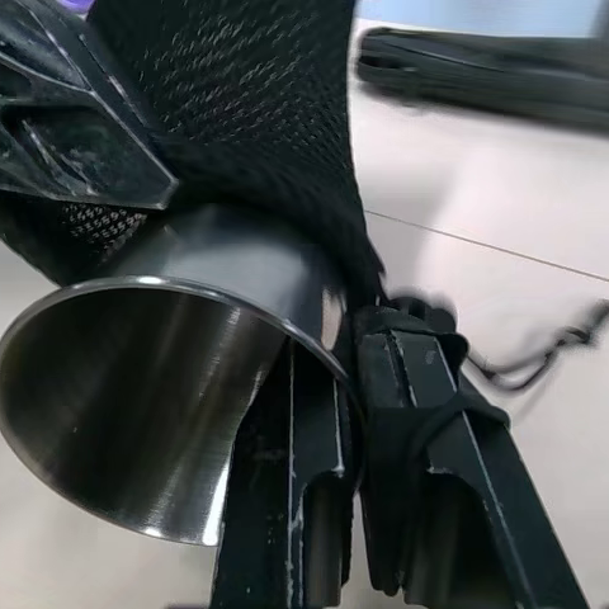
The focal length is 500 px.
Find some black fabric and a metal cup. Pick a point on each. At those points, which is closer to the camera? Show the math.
Black fabric: pixel (242, 79), depth ≈ 11.3 cm
Metal cup: pixel (95, 400), depth ≈ 9.2 cm
Compare the depths: 9.2 < 11.3
Answer: metal cup
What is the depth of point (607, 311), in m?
0.186
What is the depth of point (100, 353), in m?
0.091
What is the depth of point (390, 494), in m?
0.063
